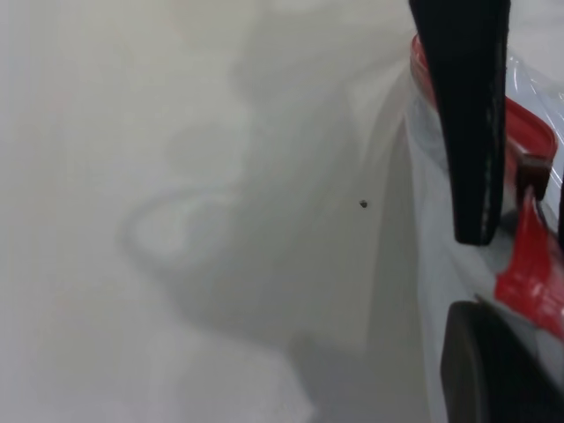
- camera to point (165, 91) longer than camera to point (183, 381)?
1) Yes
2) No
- 1
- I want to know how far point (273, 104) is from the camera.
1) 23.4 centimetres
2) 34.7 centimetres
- 2
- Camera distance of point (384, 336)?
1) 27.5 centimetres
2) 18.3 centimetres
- 1
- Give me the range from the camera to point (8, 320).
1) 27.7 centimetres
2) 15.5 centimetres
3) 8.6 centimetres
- 1
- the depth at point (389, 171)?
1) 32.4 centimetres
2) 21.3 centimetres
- 1
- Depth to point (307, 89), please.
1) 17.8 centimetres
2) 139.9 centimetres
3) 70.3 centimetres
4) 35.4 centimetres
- 4
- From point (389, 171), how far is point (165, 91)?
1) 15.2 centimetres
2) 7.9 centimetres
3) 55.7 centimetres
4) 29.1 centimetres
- 1
